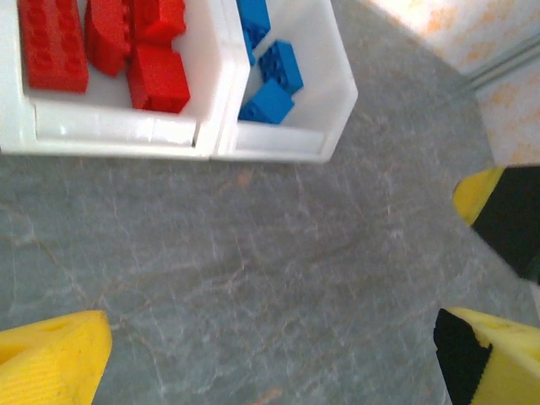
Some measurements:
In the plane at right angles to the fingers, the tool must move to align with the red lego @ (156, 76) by 7.8 cm to the left and 5.2 cm up.
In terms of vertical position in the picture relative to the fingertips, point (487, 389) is further down.
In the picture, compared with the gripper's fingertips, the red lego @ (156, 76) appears higher.
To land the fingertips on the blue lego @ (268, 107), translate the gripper 0.2 cm to the left, 2.3 cm up and 21.5 cm forward.
